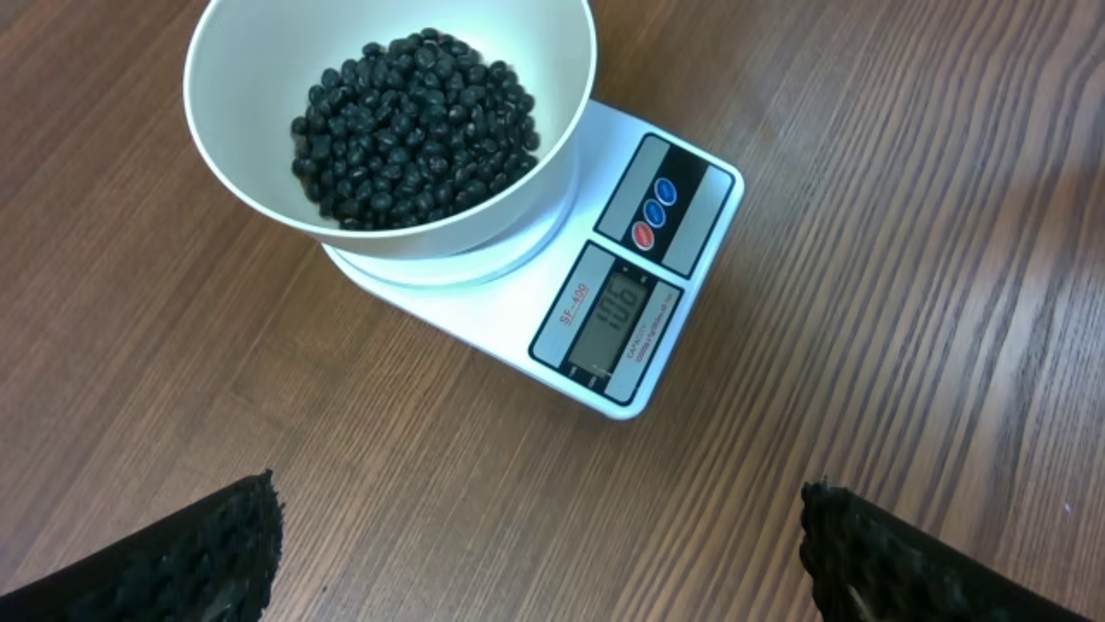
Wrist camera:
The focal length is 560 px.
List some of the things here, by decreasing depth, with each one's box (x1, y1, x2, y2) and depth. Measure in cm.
white kitchen scale: [325, 102, 744, 420]; 28.0 cm
white bowl: [183, 0, 597, 257]; 25.4 cm

